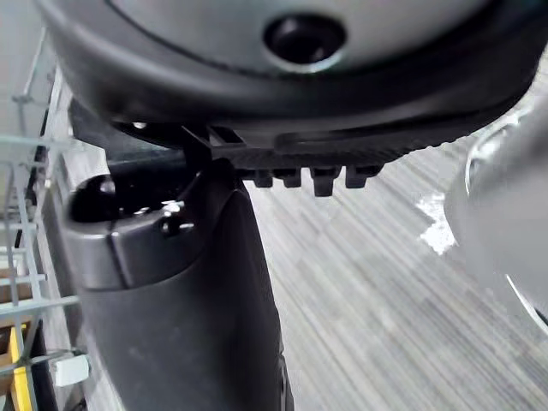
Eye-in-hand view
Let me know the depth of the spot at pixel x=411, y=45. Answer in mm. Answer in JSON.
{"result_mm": 45}
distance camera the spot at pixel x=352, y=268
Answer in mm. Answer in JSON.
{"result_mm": 721}
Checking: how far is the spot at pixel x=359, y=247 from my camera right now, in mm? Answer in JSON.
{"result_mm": 705}
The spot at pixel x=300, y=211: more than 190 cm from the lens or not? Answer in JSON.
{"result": false}
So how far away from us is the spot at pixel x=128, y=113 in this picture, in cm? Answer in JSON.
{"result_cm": 5.3}
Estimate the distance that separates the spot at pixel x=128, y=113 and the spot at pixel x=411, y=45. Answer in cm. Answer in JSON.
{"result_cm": 5.5}
